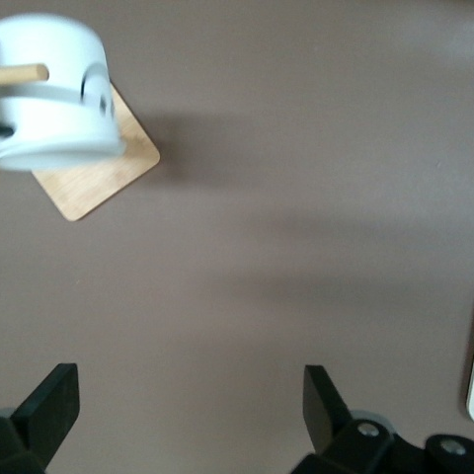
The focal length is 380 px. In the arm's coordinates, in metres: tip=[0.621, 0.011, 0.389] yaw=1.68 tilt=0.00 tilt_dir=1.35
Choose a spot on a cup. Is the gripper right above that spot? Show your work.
Cup: at (57, 122)
Going straight down, the gripper lands at: (207, 260)
Offset right in the picture ≈ -0.089 m
Offset up in the picture ≈ 0.133 m
Picture right, in the arm's axes = (cos(yaw), sin(yaw)) = (cos(1.68), sin(1.68)) = (-0.109, 0.994)
Picture up, in the arm's axes = (-sin(yaw), cos(yaw)) = (-0.994, -0.109)
Move = offset right × picture right + offset up × picture up = -0.089 × (-0.109, 0.994) + 0.133 × (-0.994, -0.109) = (-0.123, -0.103) m
Goal = tip + move = (0.621, 0.011) + (-0.123, -0.103) = (0.498, -0.092) m
Distance to move = √((-0.123)² + (-0.103)²) = 0.160 m
Lined up (within 0.02 m)? 0.160 ≥ 0.02, so no
